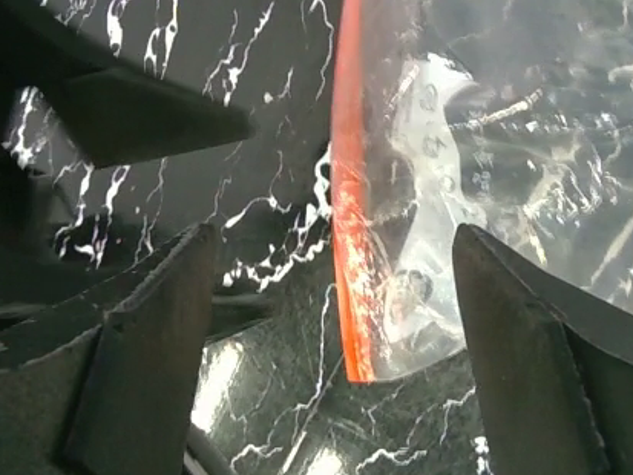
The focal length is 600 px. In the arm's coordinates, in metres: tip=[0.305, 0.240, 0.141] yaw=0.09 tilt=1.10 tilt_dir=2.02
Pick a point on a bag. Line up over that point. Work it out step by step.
Bag: pixel (581, 69)
Spot straight below the gripper: (509, 232)
Error right in the picture ~ 0.034 m
Error up in the picture ~ 0.064 m
Picture right, in the arm's axes = (cos(yaw), sin(yaw)) = (cos(0.09), sin(0.09)) = (0.996, 0.090)
Picture up, in the arm's axes = (-sin(yaw), cos(yaw)) = (-0.090, 0.996)
Move = error right * picture right + error up * picture up = 0.034 * (0.996, 0.090) + 0.064 * (-0.090, 0.996) = (0.028, 0.067) m
Target = tip + move = (0.305, 0.240) + (0.028, 0.067) = (0.333, 0.307) m
Length of the move = sqrt(0.028**2 + 0.067**2) = 0.073 m
Already lined up (within 0.02 m)? 0.073 >= 0.02, so no
